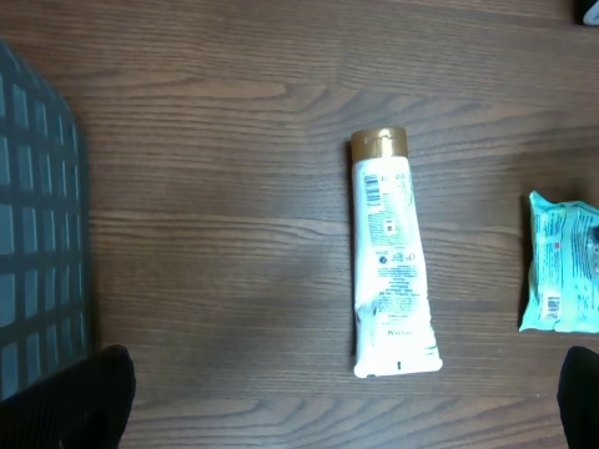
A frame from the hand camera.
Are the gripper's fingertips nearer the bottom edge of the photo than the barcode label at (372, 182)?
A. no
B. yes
B. yes

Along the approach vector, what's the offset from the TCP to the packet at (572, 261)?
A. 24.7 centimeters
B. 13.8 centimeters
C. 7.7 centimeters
A. 24.7 centimeters

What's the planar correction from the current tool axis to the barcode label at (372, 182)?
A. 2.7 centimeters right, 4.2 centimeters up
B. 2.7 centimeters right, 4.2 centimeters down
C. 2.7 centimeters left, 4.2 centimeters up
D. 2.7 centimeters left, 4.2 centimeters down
B. 2.7 centimeters right, 4.2 centimeters down

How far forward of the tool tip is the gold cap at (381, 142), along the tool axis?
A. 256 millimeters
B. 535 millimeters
A. 256 millimeters

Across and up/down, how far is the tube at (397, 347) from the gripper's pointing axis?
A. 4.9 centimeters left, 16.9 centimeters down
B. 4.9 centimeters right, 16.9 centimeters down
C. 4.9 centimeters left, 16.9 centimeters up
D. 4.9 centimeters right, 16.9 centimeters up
B. 4.9 centimeters right, 16.9 centimeters down

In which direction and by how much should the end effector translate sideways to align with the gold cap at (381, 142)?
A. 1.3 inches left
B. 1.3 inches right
B. 1.3 inches right

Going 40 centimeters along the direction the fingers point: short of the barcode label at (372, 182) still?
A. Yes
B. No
B. No

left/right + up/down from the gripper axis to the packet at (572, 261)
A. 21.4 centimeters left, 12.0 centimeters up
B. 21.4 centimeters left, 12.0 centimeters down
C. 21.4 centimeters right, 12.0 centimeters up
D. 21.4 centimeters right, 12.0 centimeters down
D. 21.4 centimeters right, 12.0 centimeters down

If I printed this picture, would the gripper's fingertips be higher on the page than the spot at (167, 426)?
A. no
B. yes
B. yes

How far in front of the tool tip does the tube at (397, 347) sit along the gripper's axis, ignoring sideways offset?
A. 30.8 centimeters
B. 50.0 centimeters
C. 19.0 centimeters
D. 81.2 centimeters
C. 19.0 centimeters

